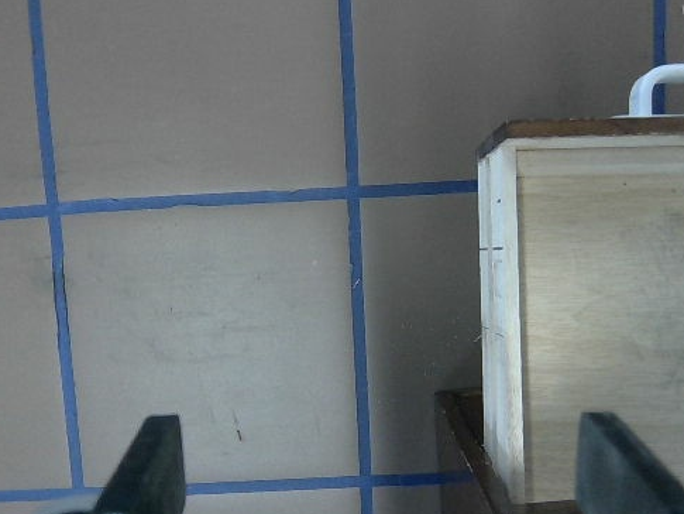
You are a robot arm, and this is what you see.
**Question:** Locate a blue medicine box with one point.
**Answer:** I'd need a view that shows the blue medicine box, and this one doesn't.

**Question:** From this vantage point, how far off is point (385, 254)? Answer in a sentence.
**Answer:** The depth is 20.8 inches.

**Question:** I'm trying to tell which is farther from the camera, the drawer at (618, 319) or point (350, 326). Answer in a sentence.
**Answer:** My answer is point (350, 326).

